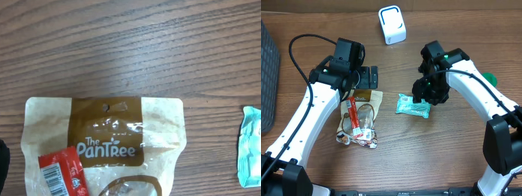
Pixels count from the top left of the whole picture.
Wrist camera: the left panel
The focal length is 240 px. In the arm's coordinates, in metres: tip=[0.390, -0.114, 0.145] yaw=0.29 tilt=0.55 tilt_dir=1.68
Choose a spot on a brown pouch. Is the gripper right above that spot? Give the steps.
Brown pouch: pixel (104, 134)
Going straight down, the gripper lands at: (117, 114)
Error right in the image ~ -0.012 m
Error up in the image ~ -0.018 m
Image right, in the arm's axes = (cos(yaw), sin(yaw)) = (cos(0.29), sin(0.29)) = (0.958, 0.286)
Image up, in the arm's axes = (-sin(yaw), cos(yaw)) = (-0.286, 0.958)
Move = error right * image right + error up * image up = -0.012 * (0.958, 0.286) + (-0.018) * (-0.286, 0.958) = (-0.006, -0.021) m
Target = tip + move = (0.390, -0.114) + (-0.006, -0.021) = (0.384, -0.135) m
Length of the move = sqrt((-0.006)**2 + (-0.021)**2) = 0.022 m
Lined up (within 0.02 m)? 0.022 >= 0.02, so no
